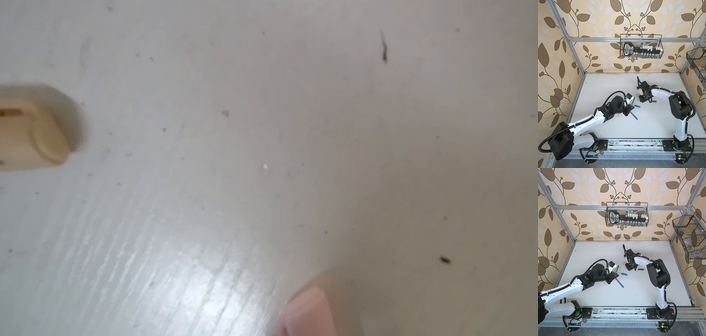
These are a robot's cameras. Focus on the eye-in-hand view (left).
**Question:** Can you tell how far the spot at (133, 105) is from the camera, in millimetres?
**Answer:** Roughly 97 mm.

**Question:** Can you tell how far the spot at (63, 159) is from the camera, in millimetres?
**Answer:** Roughly 97 mm.

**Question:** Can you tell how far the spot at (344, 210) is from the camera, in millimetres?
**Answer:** Roughly 90 mm.

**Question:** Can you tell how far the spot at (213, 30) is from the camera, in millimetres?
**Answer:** Roughly 92 mm.

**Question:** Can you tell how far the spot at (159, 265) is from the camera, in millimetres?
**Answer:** Roughly 101 mm.

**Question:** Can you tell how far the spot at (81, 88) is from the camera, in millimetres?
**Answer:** Roughly 100 mm.

